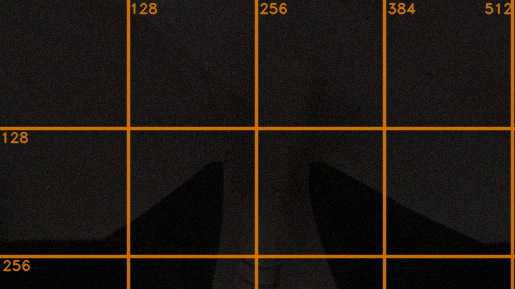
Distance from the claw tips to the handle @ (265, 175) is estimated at 0.005 m.
